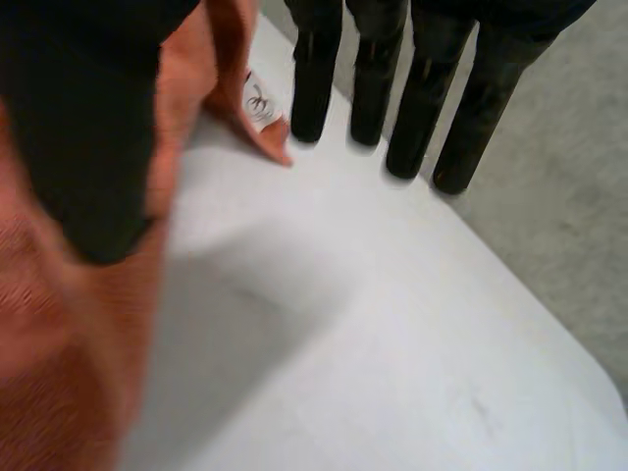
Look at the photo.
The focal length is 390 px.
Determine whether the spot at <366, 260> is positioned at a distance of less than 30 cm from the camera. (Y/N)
N.
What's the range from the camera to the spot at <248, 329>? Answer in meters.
Approximately 0.233 m.
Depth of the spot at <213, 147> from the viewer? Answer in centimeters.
Approximately 33.7 cm.
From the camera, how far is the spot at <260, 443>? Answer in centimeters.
Approximately 19.2 cm.
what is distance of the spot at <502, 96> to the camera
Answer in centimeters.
Approximately 11.1 cm.
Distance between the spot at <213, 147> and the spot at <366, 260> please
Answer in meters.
Approximately 0.173 m.
